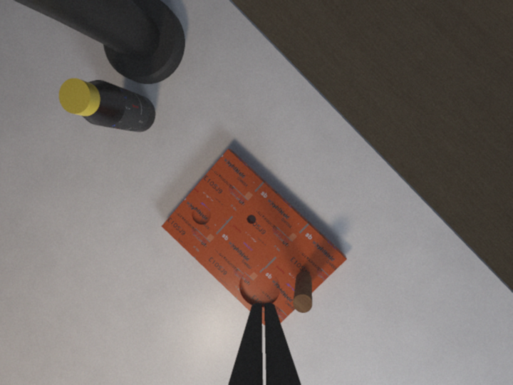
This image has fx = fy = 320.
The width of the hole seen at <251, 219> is 1.0 centimeters.
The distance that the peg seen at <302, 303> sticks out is 6.1 centimeters.
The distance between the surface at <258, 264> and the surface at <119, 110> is 21.3 centimeters.
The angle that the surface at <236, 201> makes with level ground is 0°.
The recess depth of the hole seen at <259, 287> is 0.6 centimeters.
